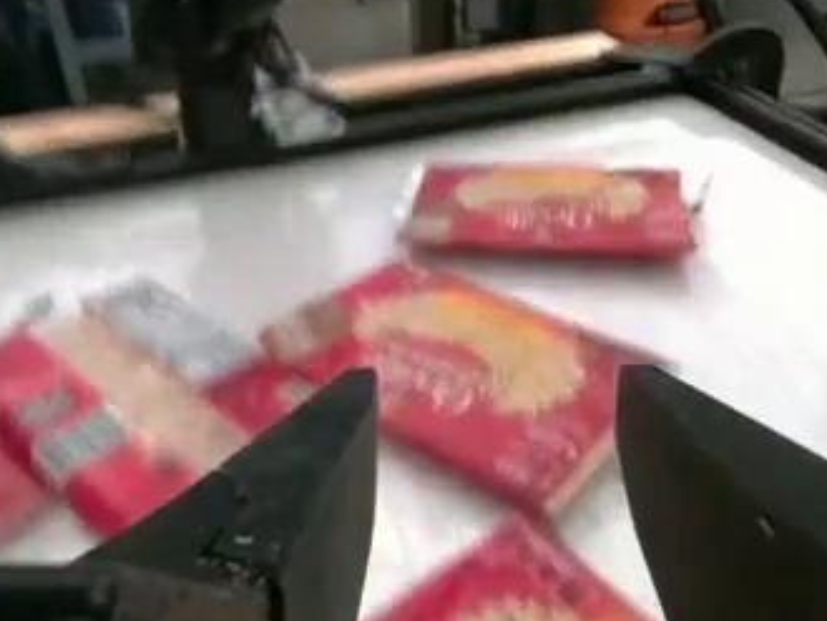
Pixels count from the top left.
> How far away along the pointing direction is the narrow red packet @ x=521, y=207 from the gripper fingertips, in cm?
34.2 centimeters
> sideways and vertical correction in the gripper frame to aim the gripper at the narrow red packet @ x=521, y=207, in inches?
1.9 inches right, 3.1 inches down
